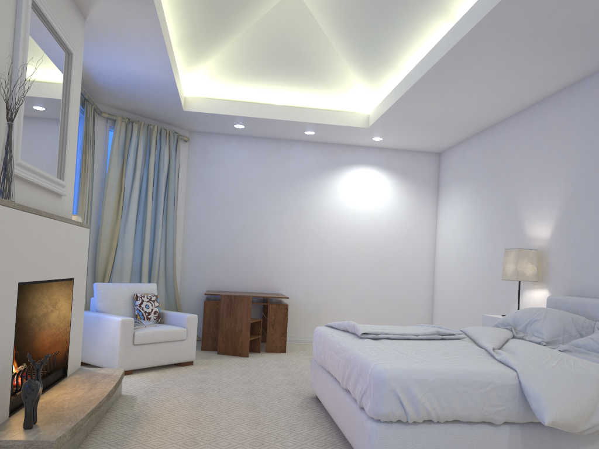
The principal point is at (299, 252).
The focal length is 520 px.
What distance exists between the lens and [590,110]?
3905 mm

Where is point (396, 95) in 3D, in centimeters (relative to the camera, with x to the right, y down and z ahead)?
(89, -144, 475)

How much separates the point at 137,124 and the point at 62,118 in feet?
8.37

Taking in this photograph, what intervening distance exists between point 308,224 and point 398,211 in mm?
1174

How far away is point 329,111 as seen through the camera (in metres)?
5.63

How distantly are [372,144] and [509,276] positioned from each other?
2.68 m

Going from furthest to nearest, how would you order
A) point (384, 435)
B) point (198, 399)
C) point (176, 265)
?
point (176, 265) > point (198, 399) > point (384, 435)

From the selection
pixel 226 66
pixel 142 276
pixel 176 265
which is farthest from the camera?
pixel 176 265

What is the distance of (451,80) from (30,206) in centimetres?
323

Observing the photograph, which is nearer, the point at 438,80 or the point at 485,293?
the point at 438,80

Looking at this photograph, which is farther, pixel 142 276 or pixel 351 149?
pixel 351 149

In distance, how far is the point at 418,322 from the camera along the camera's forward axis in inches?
259

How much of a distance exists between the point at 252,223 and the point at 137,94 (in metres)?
2.04

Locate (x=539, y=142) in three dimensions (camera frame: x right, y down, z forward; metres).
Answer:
(2.10, -0.96, 4.54)

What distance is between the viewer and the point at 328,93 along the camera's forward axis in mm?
5586

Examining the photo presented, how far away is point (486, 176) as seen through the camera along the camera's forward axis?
542 centimetres

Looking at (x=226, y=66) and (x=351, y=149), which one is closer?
(x=226, y=66)

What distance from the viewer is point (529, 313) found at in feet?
12.3

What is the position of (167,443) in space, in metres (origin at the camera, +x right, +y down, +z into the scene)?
(-0.66, 0.96, 2.60)

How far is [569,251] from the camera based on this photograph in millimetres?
4049

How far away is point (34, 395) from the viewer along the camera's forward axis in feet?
7.16

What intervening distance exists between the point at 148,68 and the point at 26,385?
2.96 m

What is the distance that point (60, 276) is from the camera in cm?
294
